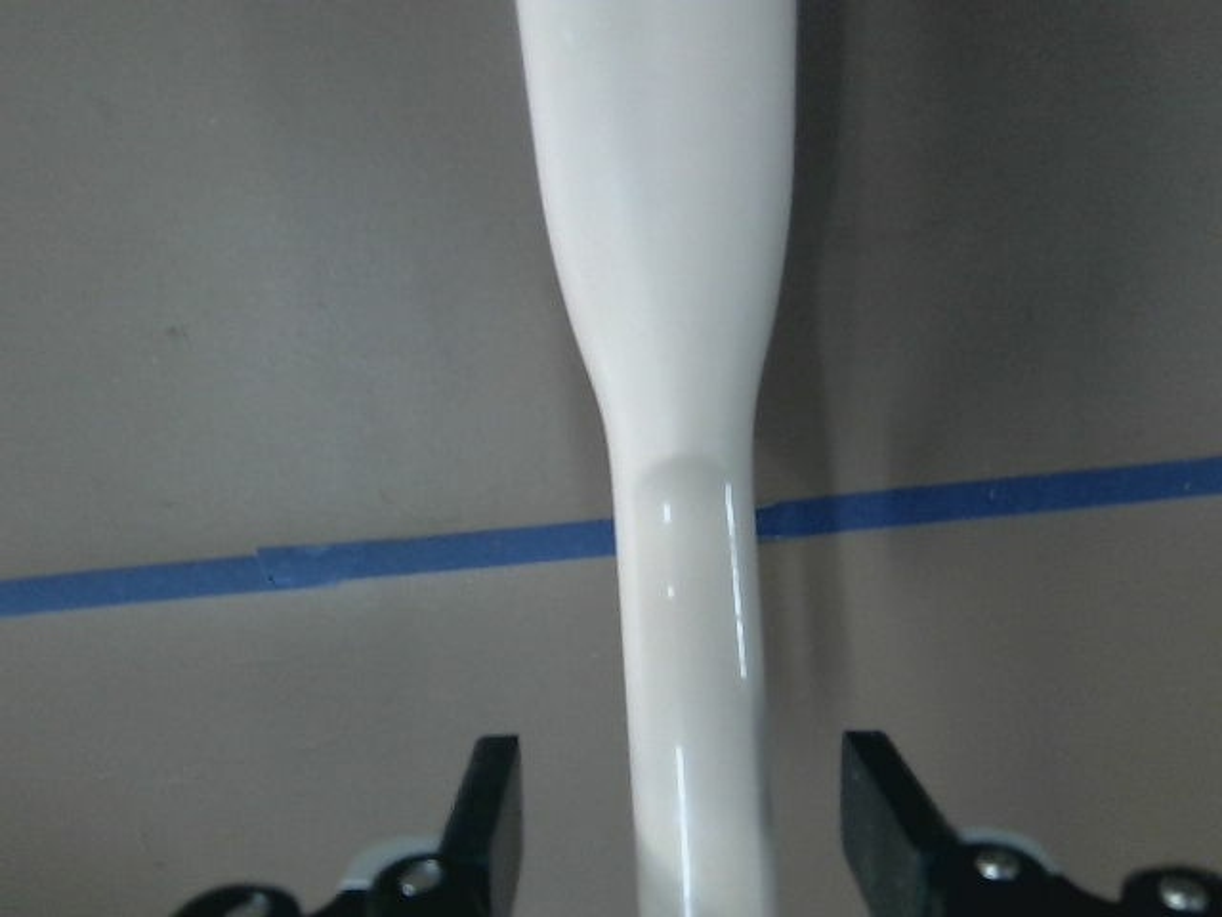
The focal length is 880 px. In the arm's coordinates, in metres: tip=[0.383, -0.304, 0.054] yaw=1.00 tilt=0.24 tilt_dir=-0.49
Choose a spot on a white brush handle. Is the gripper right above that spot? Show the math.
White brush handle: pixel (659, 96)
Going straight down, the gripper lands at: (682, 784)
Error right in the picture: about -0.004 m
Error up in the picture: about 0.116 m
Picture right, in the arm's axes = (cos(yaw), sin(yaw)) = (cos(1.00), sin(1.00)) = (0.540, 0.841)
Picture up, in the arm's axes = (-sin(yaw), cos(yaw)) = (-0.841, 0.540)
Move = error right * picture right + error up * picture up = -0.004 * (0.540, 0.841) + 0.116 * (-0.841, 0.540) = (-0.100, 0.059) m
New position = tip + move = (0.383, -0.304) + (-0.100, 0.059) = (0.283, -0.245) m
Length of the move = sqrt((-0.100)^2 + 0.059^2) = 0.116 m
Lined up (within 0.02 m)? 0.116 >= 0.02, so no
